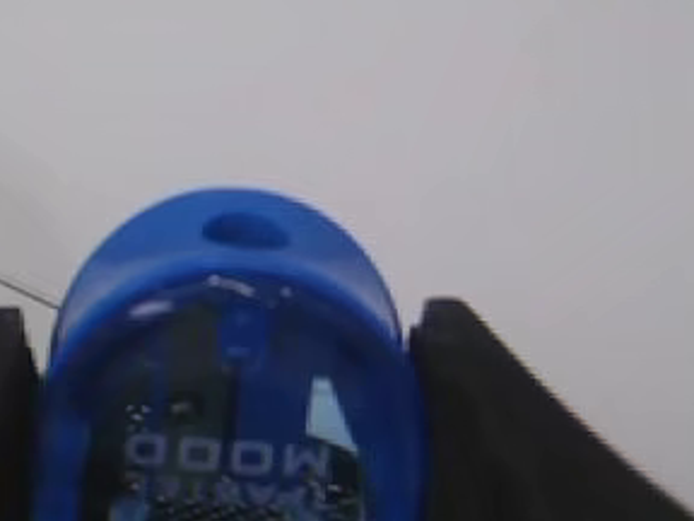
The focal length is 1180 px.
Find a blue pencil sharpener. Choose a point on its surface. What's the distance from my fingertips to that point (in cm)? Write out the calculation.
Where the fingertips would meet: at (214, 336), depth ≈ 12.1 cm
Blue pencil sharpener: at (230, 473), depth ≈ 10.3 cm
Forward = object depth - fingertip depth = 10.3 - 12.1 = -1.8 cm
Right of the fingertips ≈ 0.2 cm
Down from the fingertips ≈ 0.8 cm
Total distance = sqrt(forward^2 + right^2 + down^2) = sqrt((-1.8)^2 + 0.2^2 + 0.8^2) = 2.0 cm
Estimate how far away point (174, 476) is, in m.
0.10
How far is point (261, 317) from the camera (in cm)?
10.1
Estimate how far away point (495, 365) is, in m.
0.10
